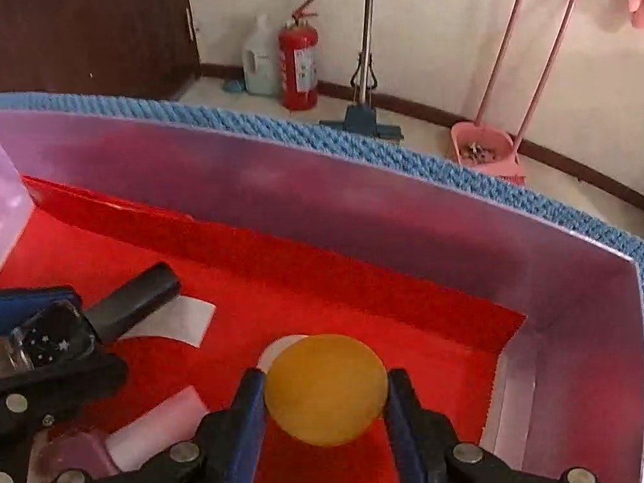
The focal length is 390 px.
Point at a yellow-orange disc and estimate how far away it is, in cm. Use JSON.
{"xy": [328, 383], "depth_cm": 11.3}
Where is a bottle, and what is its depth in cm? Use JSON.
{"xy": [260, 61], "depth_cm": 115.7}
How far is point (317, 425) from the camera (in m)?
0.107
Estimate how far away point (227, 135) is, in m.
0.117
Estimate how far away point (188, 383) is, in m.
0.146
